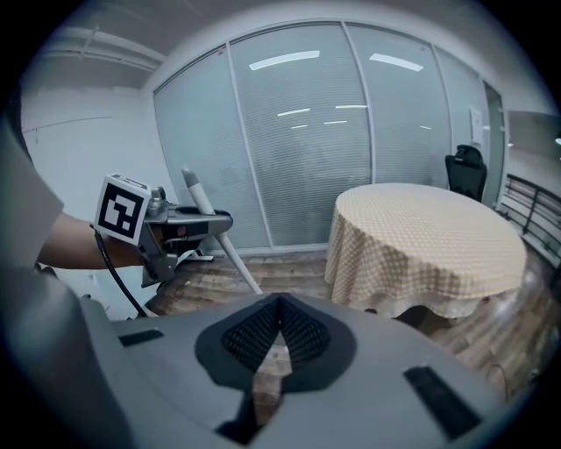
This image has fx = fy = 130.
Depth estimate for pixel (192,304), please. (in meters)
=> 1.015 meters
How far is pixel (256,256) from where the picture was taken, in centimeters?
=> 158.2 centimeters
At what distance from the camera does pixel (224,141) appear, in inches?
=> 41.8 inches
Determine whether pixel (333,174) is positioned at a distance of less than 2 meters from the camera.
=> Yes
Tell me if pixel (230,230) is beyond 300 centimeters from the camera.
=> No
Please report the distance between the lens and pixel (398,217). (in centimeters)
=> 39.8 centimeters
